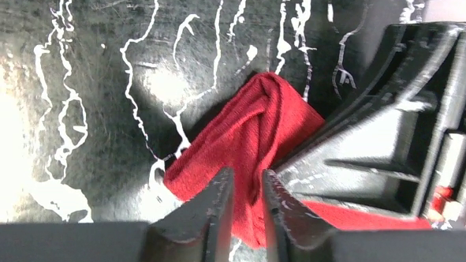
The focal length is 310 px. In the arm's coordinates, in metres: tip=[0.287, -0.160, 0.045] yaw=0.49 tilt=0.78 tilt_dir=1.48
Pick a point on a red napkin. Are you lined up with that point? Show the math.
Red napkin: pixel (266, 119)
Going straight down, the gripper lands at: (237, 167)
Offset right in the picture ≈ 0.016 m
Offset up in the picture ≈ 0.024 m
Picture right, in the arm's axes = (cos(yaw), sin(yaw)) = (cos(0.49), sin(0.49)) = (0.882, 0.471)
Picture up, in the arm's axes = (-sin(yaw), cos(yaw)) = (-0.471, 0.882)
Move = offset right × picture right + offset up × picture up = 0.016 × (0.882, 0.471) + 0.024 × (-0.471, 0.882) = (0.003, 0.029) m
Target = tip + move = (0.287, -0.160) + (0.003, 0.029) = (0.290, -0.131) m
Distance to move = √(0.003² + 0.029²) = 0.029 m
Lined up (within 0.02 m)? 0.029 ≥ 0.02, so no
